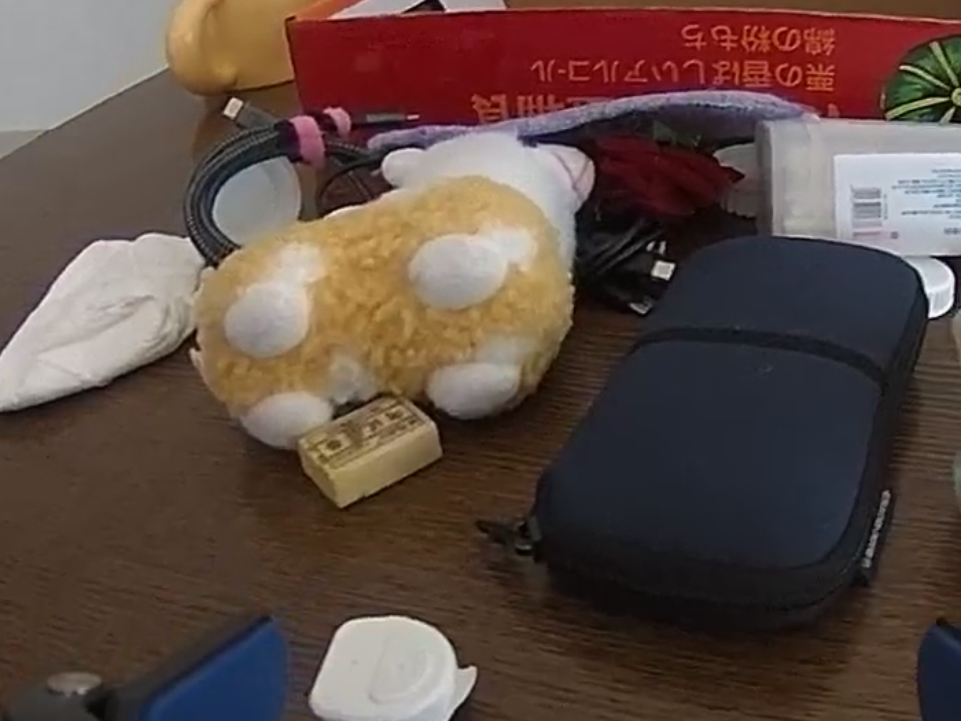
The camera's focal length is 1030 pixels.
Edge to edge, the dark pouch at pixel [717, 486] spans 7 centimeters.
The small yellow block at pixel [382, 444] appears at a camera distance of 25 centimeters.
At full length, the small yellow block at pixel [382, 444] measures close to 3 centimeters.
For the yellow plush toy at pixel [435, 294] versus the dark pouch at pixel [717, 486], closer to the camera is the dark pouch.
